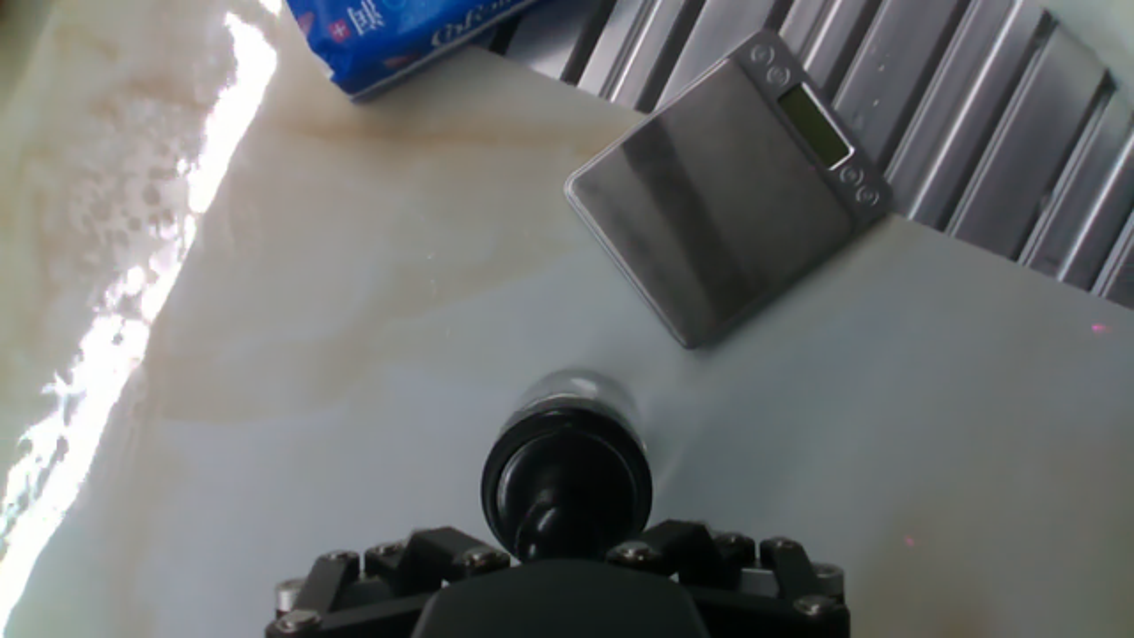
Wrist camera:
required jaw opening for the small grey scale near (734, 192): 12 centimetres
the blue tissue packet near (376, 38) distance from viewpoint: 36 centimetres
